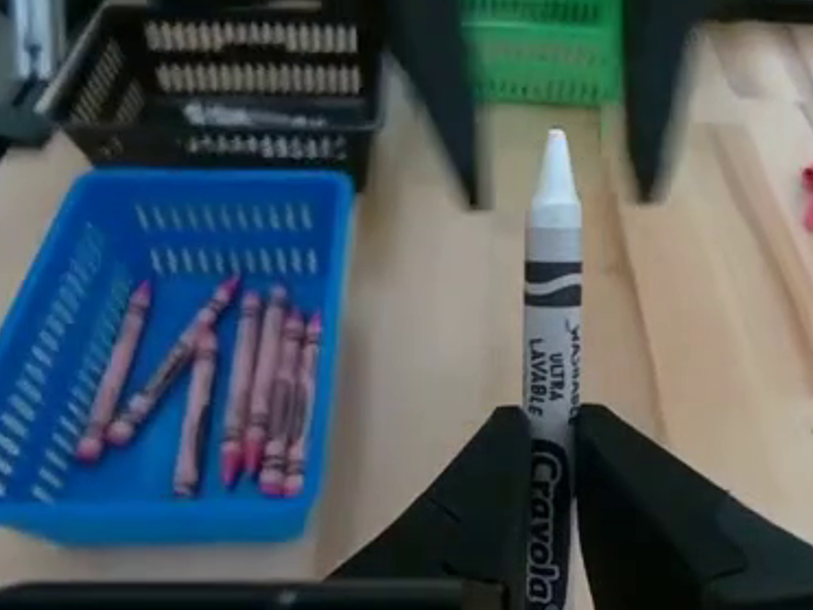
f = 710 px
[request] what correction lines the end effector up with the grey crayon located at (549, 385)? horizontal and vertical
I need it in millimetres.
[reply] left by 3 / up by 10
